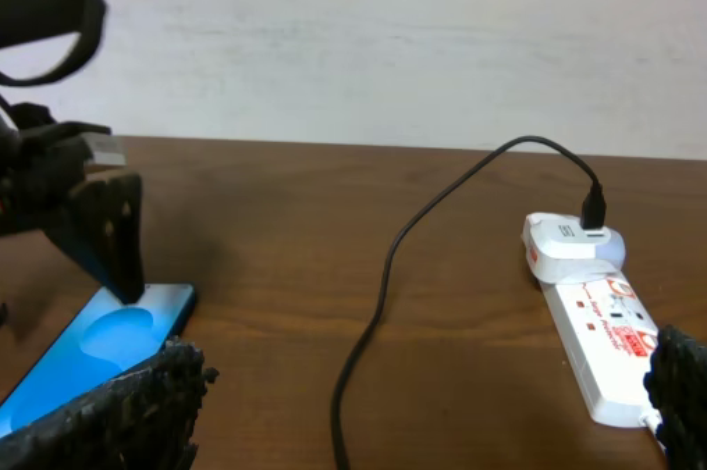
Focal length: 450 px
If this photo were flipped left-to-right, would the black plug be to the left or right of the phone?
left
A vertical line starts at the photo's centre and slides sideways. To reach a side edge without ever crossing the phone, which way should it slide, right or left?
right
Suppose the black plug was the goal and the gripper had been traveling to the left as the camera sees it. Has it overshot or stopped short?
overshot
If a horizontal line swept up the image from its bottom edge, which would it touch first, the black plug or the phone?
the phone
